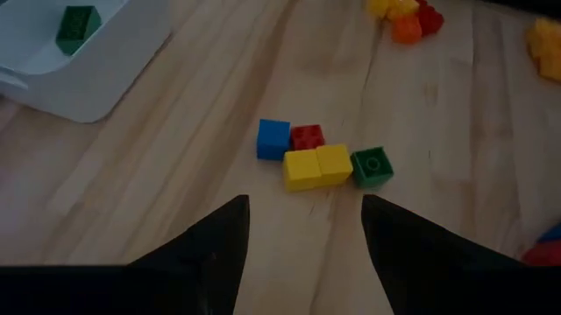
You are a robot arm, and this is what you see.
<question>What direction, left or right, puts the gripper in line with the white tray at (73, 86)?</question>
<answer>left</answer>
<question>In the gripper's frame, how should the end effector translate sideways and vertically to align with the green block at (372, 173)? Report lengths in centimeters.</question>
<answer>7.8 cm to the right and 5.2 cm down</answer>
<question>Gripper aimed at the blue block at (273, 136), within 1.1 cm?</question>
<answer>no</answer>
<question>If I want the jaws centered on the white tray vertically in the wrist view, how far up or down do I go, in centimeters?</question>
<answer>3.2 cm up</answer>
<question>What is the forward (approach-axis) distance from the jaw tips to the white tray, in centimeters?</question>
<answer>16.3 cm</answer>
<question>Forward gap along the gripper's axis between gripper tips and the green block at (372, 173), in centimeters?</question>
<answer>16.0 cm</answer>
